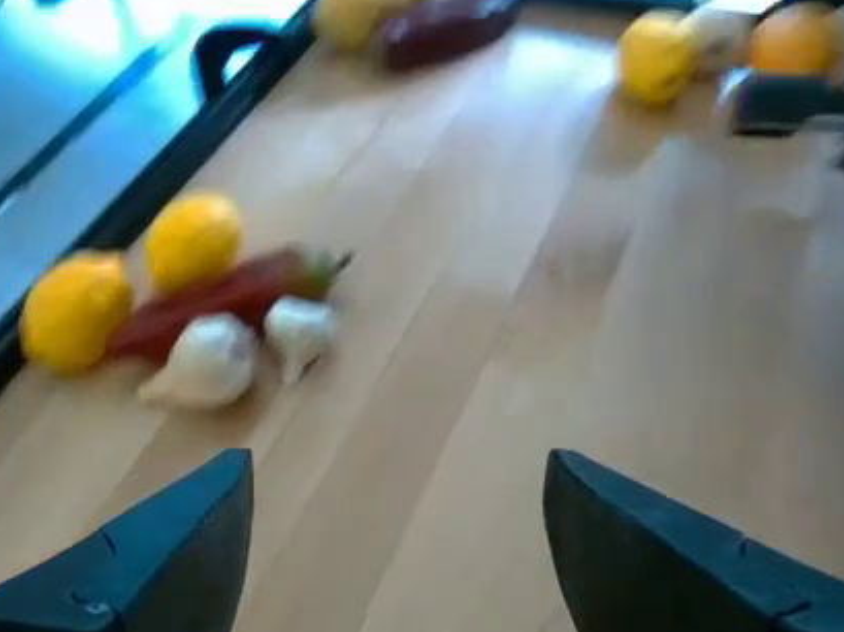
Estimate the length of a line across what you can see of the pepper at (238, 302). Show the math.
True span ≈ 15.3 cm
Endpoints: (112, 358), (350, 254)
Apparent span = √((350 − 112)² + (358 − 254)²) = 260 px
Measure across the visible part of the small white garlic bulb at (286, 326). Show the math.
True span ≈ 3.6 cm
Endpoints: (269, 310), (319, 357)
Apparent span = √((319 − 269)² + (357 − 310)²) = 69 px
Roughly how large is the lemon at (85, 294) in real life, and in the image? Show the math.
True span ≈ 7.1 cm
Endpoints: (40, 364), (111, 255)
Apparent span = √((111 − 40)² + (364 − 255)²) = 130 px
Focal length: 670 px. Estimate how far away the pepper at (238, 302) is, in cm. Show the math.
Distance from the camera = focal length × true span / apparent span = 670 × 15.3 / 260 = 39.4 cm
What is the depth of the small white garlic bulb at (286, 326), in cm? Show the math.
Distance from the camera = focal length × true span / apparent span = 670 × 3.6 / 69 = 35.0 cm
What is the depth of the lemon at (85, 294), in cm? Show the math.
Distance from the camera = focal length × true span / apparent span = 670 × 7.1 / 130 = 36.6 cm
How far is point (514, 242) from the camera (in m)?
0.41
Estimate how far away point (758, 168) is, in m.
0.42
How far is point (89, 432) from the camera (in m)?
0.36
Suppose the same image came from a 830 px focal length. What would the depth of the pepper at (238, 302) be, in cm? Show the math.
Distance from the camera = focal length × true span / apparent span = 830 × 15.3 / 260 = 48.8 cm
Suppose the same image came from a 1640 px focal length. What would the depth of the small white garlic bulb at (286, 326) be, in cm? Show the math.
Distance from the camera = focal length × true span / apparent span = 1640 × 3.6 / 69 = 85.6 cm
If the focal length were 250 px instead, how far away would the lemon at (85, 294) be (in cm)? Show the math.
Distance from the camera = focal length × true span / apparent span = 250 × 7.1 / 130 = 13.7 cm
